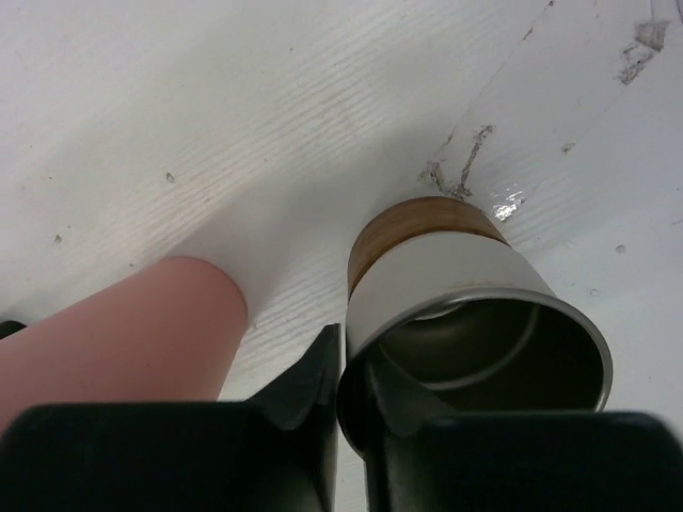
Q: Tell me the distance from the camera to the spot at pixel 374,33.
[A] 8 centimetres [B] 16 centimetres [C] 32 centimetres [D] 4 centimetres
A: [B] 16 centimetres
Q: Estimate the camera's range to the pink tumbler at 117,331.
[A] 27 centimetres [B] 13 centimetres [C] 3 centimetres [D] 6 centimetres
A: [B] 13 centimetres
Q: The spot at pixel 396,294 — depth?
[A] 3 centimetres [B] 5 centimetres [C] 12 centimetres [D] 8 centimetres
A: [C] 12 centimetres
